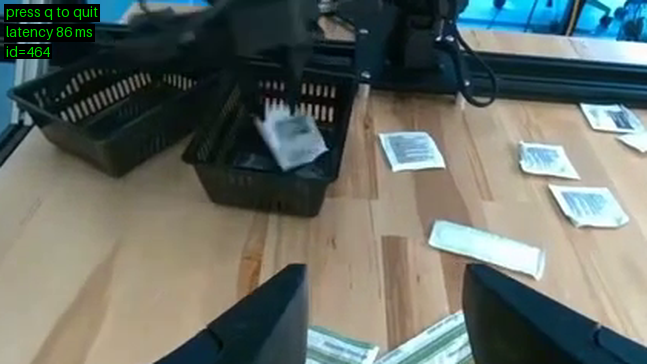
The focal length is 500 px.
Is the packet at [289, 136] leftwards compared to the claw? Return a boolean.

True

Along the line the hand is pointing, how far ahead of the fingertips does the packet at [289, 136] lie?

33.3 cm

